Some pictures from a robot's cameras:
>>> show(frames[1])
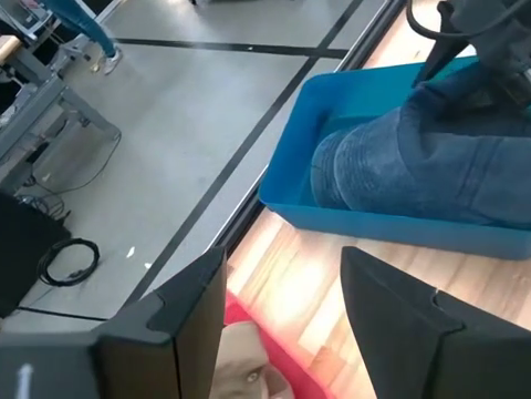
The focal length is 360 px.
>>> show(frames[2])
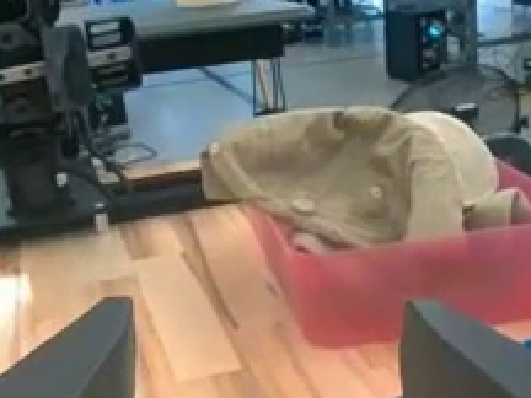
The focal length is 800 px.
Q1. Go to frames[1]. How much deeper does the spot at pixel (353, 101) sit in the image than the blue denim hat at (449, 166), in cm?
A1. roughly 17 centimeters

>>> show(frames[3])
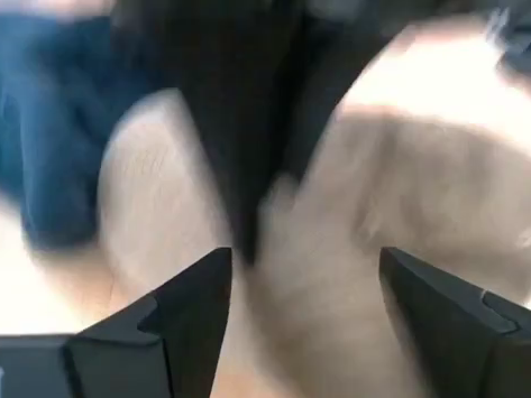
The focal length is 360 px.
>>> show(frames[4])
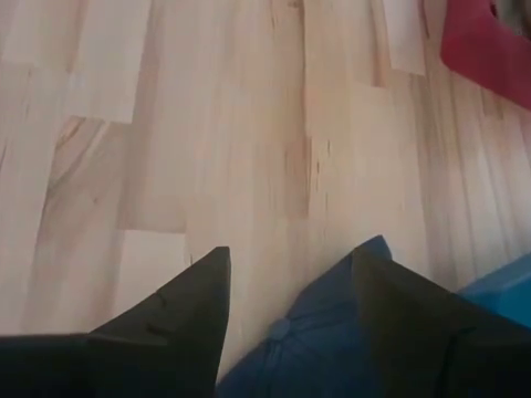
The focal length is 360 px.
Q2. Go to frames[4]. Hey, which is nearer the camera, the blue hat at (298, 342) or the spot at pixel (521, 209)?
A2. the blue hat at (298, 342)

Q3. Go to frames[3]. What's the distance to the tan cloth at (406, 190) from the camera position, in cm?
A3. roughly 23 centimeters

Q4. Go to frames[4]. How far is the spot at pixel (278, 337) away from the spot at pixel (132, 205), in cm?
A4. roughly 13 centimeters

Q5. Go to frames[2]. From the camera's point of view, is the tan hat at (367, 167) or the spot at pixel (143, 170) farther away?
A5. the spot at pixel (143, 170)

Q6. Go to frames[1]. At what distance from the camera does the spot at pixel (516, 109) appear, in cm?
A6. roughly 29 centimeters

